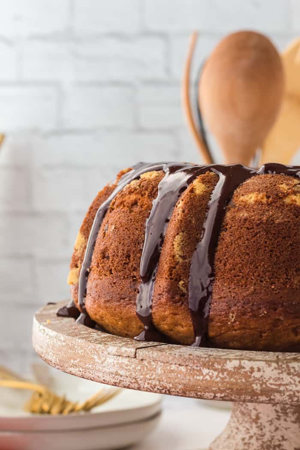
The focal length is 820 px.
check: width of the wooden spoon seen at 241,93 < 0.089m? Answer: yes
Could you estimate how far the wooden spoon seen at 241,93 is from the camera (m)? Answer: 0.645m
